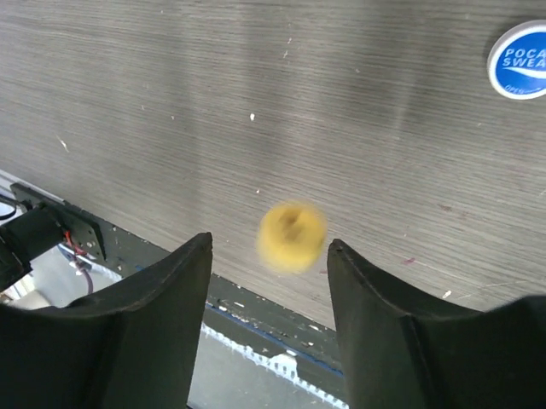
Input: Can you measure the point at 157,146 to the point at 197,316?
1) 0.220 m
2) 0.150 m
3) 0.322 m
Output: 1
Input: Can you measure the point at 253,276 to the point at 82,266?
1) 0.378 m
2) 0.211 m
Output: 1
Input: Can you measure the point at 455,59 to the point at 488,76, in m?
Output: 0.017 m
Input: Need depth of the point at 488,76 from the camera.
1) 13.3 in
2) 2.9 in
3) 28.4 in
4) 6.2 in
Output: 4
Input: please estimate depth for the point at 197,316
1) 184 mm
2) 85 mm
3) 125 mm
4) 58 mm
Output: 3
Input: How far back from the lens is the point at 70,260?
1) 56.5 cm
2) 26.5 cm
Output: 1
